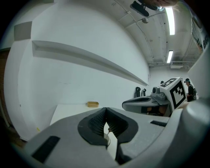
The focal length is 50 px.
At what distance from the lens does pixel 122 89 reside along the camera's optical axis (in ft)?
4.092

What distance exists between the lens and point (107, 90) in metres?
0.952

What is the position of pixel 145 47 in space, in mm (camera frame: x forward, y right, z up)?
(1752, 1979, 1805)

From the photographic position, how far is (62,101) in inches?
20.66

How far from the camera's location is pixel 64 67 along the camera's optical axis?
1.738 feet

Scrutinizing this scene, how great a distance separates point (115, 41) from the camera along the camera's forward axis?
85.5 centimetres

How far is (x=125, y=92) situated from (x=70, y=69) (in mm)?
1356

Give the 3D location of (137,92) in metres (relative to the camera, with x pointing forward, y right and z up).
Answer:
(1.786, 1.312, -0.391)

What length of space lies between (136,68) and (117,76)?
841 millimetres

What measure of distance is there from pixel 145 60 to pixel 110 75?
3.081 metres

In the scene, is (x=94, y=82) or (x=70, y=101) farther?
(x=94, y=82)

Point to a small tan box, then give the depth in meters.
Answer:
(92, 104), 0.664 meters

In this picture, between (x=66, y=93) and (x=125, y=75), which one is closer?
(x=66, y=93)

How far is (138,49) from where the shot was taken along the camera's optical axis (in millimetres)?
1714

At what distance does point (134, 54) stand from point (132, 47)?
9.84 inches

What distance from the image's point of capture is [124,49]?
3.383 feet

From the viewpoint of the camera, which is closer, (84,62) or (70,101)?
(70,101)

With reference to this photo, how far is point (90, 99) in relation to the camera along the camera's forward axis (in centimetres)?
76.6
